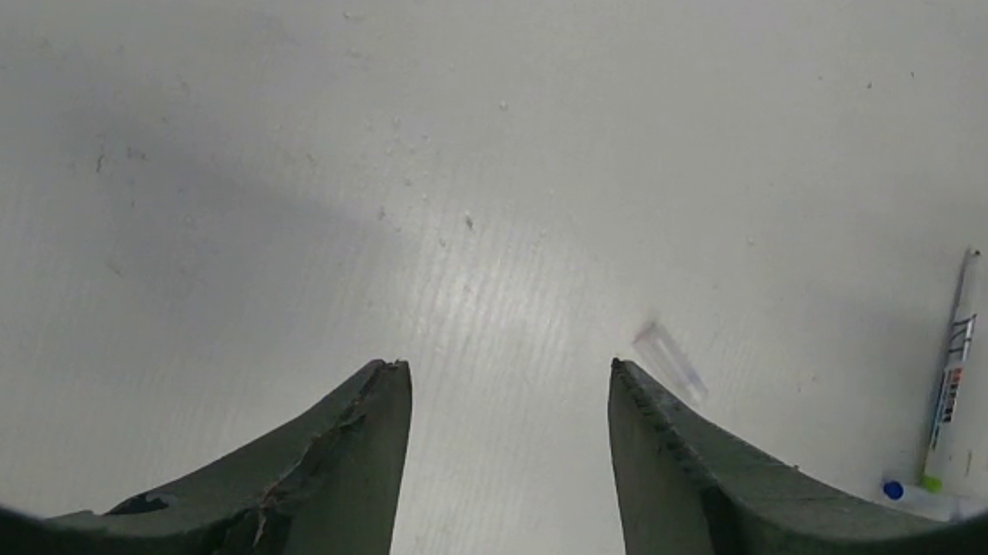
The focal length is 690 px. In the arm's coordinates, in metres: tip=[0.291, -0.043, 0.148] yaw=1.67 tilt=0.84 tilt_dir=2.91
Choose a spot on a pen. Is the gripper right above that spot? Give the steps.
Pen: pixel (965, 314)
Where the gripper would land: (396, 304)
Gap right in the picture ~ 0.305 m
Gap up in the picture ~ -0.016 m
Picture right, in the arm's axes = (cos(yaw), sin(yaw)) = (cos(1.67), sin(1.67)) = (-0.099, 0.995)
Picture up, in the arm's axes = (-sin(yaw), cos(yaw)) = (-0.995, -0.099)
Move = gap right * picture right + gap up * picture up = 0.305 * (-0.099, 0.995) + (-0.016) * (-0.995, -0.099) = (-0.014, 0.305) m
Target = tip + move = (0.291, -0.043) + (-0.014, 0.305) = (0.277, 0.262) m
Distance to move = sqrt((-0.014)**2 + 0.305**2) = 0.305 m
Lined up (within 0.02 m)? 0.305 >= 0.02, so no
